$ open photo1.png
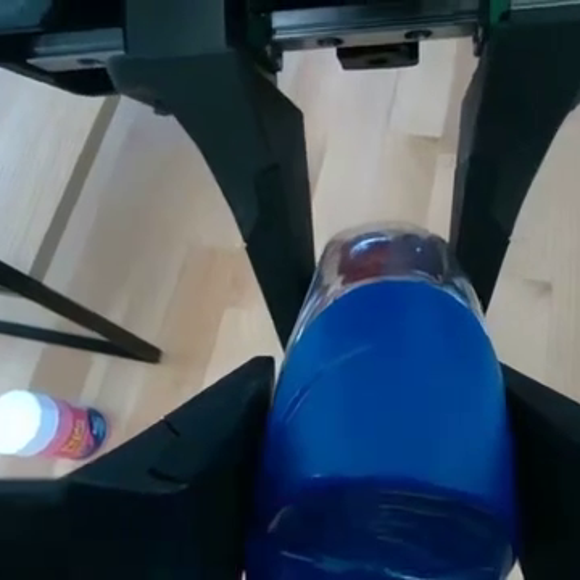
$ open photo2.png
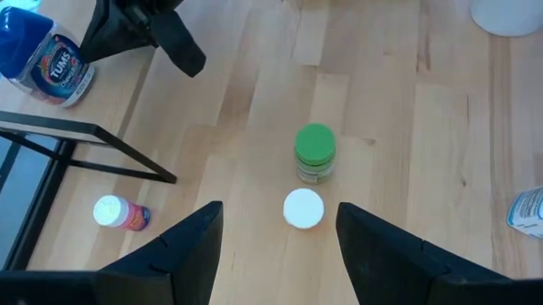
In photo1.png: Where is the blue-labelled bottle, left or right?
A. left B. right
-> B.
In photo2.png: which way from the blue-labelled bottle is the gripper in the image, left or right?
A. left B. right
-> B.
